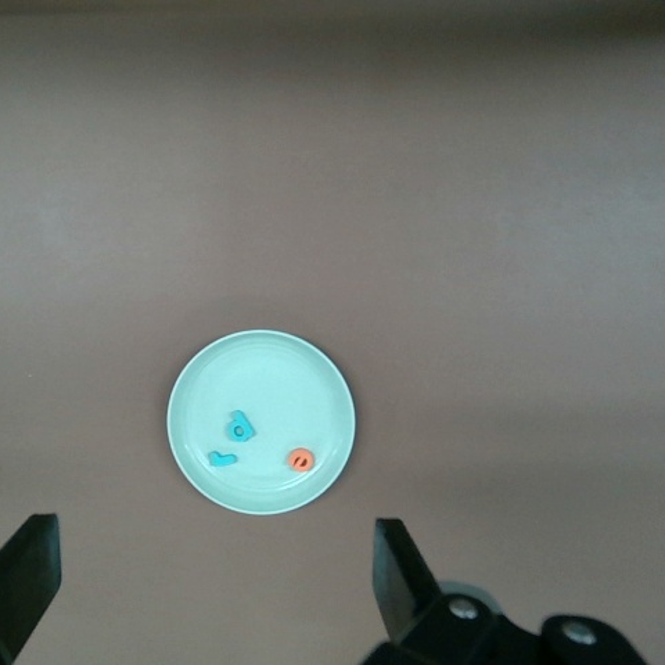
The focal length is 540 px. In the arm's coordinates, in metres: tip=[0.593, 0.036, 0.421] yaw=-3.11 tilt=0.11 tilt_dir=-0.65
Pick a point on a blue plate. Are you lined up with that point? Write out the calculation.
Blue plate: at (268, 374)
Spot straight below the gripper: (276, 371)
Error right in the picture ≈ -0.009 m
Error up in the picture ≈ -0.004 m
Picture right, in the arm's axes = (cos(yaw), sin(yaw)) = (cos(-3.11), sin(-3.11)) = (-1.000, -0.032)
Picture up, in the arm's axes = (-sin(yaw), cos(yaw)) = (0.032, -1.000)
Move = error right × picture right + error up × picture up = -0.009 × (-1.000, -0.032) + (-0.004) × (0.032, -1.000) = (0.009, 0.004) m
Target = tip + move = (0.593, 0.036) + (0.009, 0.004) = (0.602, 0.040) m
Length of the move = √(0.009² + 0.004²) = 0.010 m
Lined up (within 0.02 m)? 0.010 < 0.02, so yes
